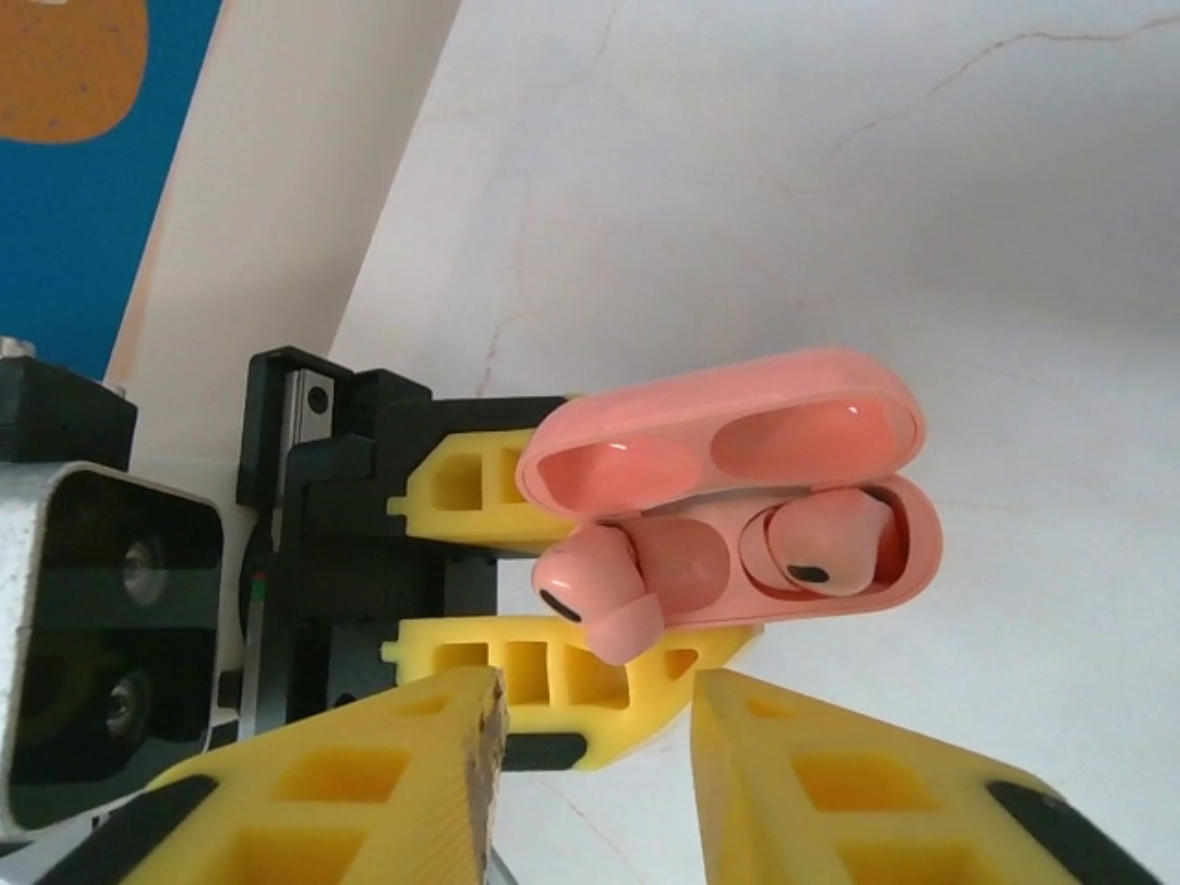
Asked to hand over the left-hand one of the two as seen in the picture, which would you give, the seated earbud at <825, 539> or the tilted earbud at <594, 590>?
The tilted earbud
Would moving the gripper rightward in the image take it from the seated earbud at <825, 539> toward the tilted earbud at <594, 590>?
No
